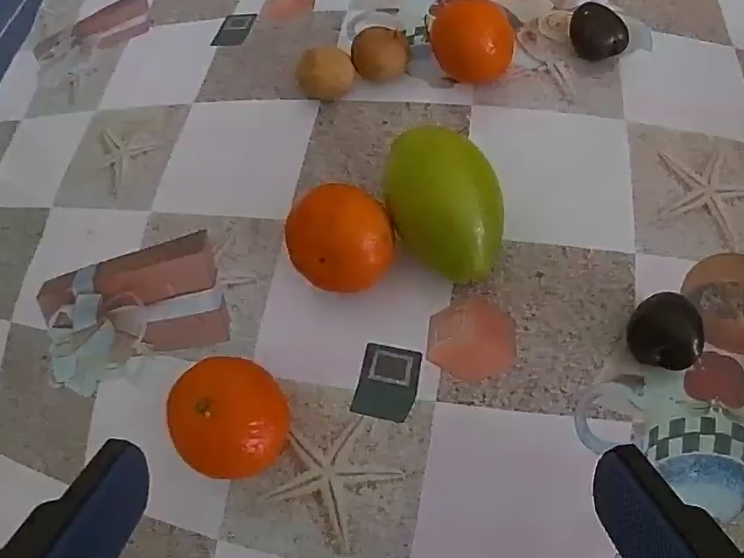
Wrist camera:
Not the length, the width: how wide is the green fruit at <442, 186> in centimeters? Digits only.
3.6
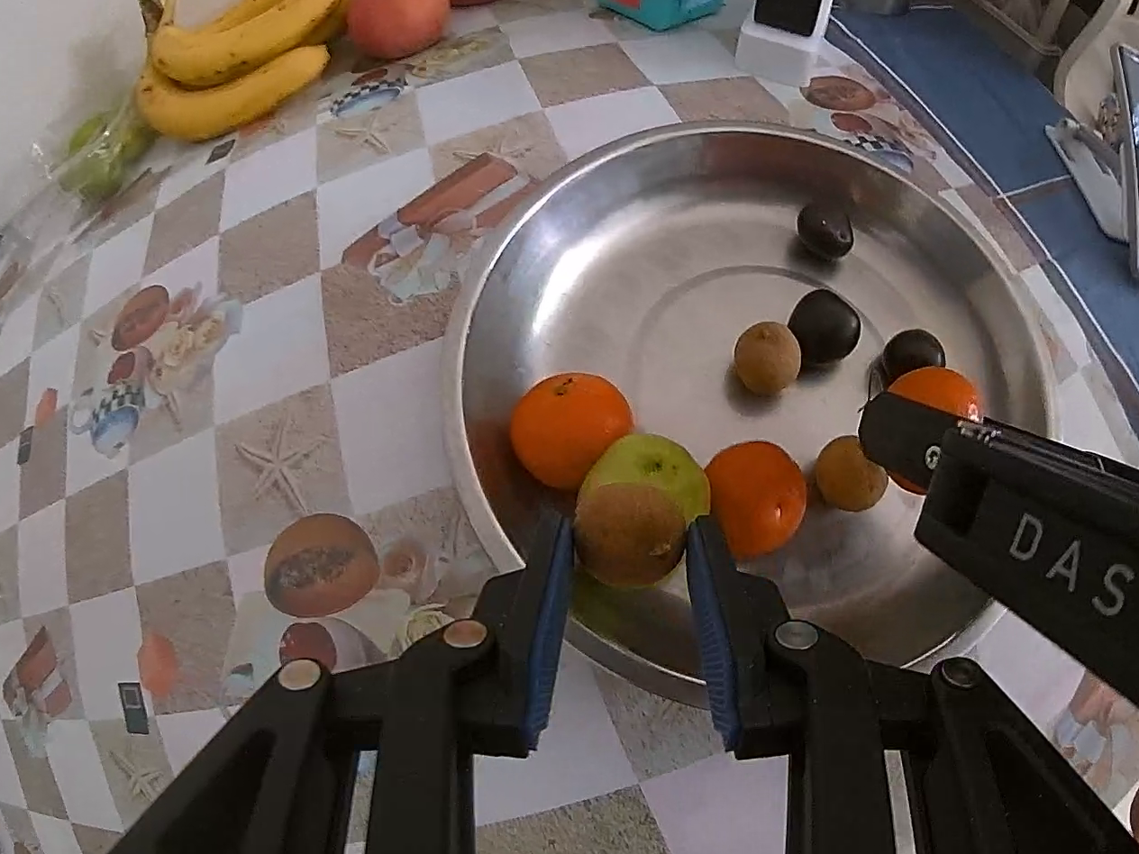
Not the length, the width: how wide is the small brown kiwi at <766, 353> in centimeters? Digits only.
2.5
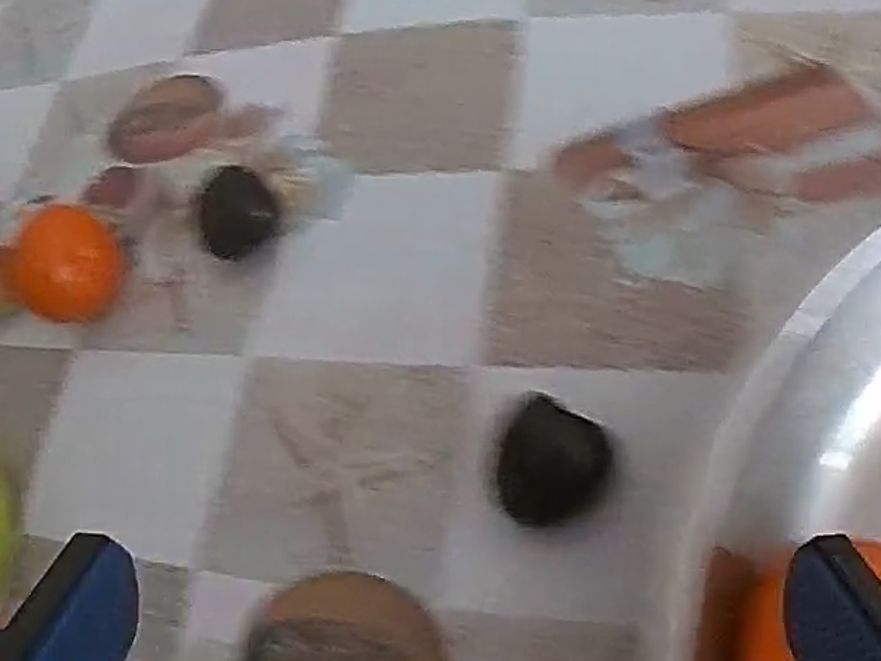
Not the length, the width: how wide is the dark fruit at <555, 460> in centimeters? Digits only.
2.6
